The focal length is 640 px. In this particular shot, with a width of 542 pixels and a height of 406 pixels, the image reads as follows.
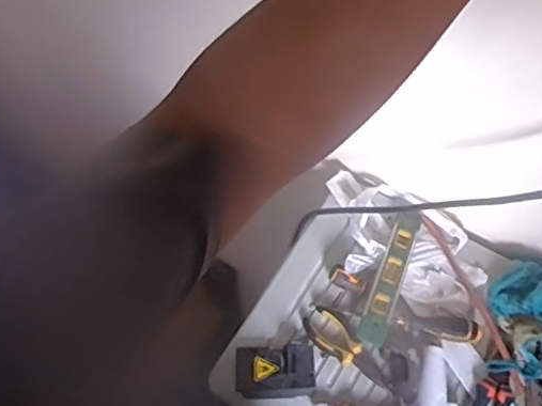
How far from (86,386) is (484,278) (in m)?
0.610

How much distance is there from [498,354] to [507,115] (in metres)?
0.329

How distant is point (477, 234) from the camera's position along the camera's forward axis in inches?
38.58

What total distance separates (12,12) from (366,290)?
1263 mm

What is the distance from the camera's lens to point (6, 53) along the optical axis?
67.05 inches

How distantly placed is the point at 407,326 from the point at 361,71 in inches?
23.71

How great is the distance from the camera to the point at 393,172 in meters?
1.003

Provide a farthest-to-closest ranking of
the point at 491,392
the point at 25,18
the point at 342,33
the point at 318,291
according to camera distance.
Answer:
the point at 25,18 → the point at 318,291 → the point at 491,392 → the point at 342,33

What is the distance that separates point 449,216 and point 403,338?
22.6 cm

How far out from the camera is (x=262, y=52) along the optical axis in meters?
0.351

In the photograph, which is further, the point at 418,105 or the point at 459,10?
the point at 418,105

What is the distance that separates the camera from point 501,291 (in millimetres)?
893

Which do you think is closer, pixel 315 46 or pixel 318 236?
pixel 315 46

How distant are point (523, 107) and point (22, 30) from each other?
1.372 m

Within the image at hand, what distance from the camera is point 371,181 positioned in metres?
1.024

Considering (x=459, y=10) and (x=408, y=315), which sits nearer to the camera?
(x=459, y=10)

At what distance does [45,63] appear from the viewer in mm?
1760

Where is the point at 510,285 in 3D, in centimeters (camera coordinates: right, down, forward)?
(33.9, 11.7, 88.7)

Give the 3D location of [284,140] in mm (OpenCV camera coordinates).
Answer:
(8, -37, 373)

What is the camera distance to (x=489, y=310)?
906 mm

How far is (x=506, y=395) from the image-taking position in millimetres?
832

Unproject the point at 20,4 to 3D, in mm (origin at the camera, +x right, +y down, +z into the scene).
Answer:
(-646, -513, 1677)

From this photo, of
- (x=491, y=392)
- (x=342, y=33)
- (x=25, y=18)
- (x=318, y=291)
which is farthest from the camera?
(x=25, y=18)
